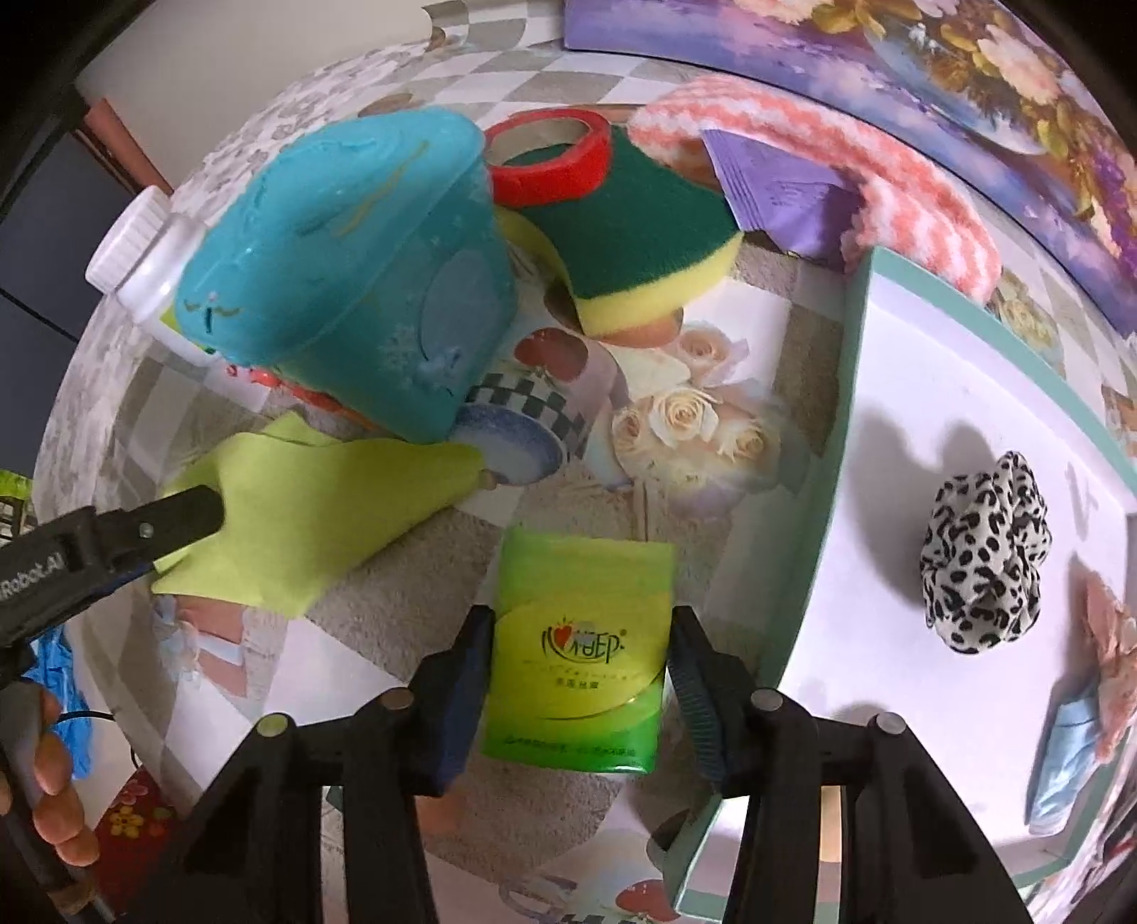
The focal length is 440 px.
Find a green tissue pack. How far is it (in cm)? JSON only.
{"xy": [582, 630], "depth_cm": 10.3}
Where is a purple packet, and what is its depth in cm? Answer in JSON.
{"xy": [803, 203], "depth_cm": 11.4}
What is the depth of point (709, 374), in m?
0.14
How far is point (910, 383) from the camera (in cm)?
13.0
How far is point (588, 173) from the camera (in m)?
0.12
